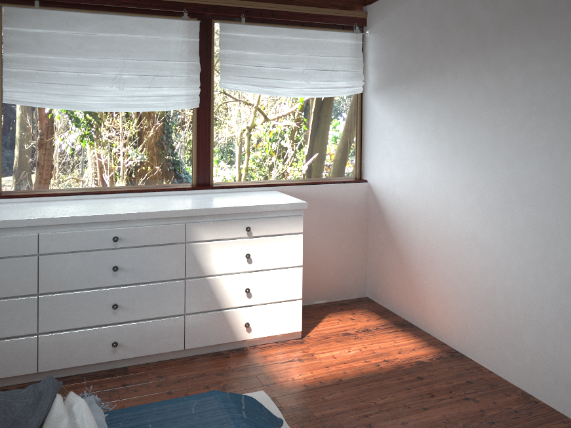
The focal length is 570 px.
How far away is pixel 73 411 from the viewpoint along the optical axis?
2195mm

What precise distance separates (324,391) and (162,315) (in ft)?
3.33

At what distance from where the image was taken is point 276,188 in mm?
4225

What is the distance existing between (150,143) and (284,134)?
999 mm

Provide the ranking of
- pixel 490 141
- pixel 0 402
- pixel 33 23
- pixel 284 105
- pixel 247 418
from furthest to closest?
pixel 284 105, pixel 33 23, pixel 490 141, pixel 247 418, pixel 0 402

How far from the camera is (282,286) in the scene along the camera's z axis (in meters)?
3.71

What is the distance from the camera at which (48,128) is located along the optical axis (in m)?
3.70

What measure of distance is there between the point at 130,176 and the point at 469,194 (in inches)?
87.5

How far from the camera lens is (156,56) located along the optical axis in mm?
3779

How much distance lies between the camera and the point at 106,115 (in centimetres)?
381

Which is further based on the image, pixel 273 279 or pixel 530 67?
pixel 273 279

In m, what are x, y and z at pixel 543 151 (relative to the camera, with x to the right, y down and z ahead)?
(1.31, -0.31, 2.85)

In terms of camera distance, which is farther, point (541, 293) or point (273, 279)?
point (273, 279)

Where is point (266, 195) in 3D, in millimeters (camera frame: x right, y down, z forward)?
(-129, -128, 3947)

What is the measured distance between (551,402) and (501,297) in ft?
1.81

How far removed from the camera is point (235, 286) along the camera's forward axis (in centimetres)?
359

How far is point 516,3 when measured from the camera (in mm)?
2901

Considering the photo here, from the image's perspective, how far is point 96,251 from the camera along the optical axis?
3254mm

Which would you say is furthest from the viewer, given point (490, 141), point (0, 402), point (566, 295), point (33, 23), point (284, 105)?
point (284, 105)

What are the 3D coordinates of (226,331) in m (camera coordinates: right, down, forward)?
(-0.35, 0.69, 3.62)

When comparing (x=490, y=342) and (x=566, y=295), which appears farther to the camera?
(x=490, y=342)

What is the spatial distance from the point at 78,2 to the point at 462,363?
3.24 meters

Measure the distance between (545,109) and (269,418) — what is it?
1.97 m
